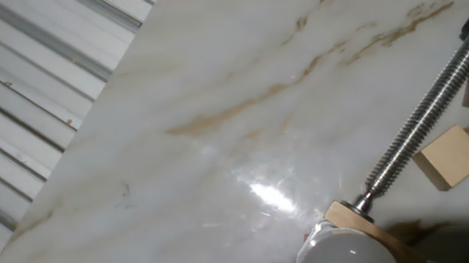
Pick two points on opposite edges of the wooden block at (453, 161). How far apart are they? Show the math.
Actual span ≈ 3.0 cm
Opposite edges: (435, 139), (465, 176)
Span in pixels = √((465 − 435)² + (176 − 139)²) = 48 px
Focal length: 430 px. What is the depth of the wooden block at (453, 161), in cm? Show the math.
Depth = focal length × actual span / span in pixels = 430 × 3.0 / 48 = 26.9 cm
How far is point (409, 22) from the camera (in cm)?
31.6
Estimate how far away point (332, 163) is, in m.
0.312
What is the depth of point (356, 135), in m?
0.312
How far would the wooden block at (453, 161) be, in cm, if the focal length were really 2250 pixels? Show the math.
Depth = focal length × actual span / span in pixels = 2250 × 3.0 / 48 = 140.6 cm
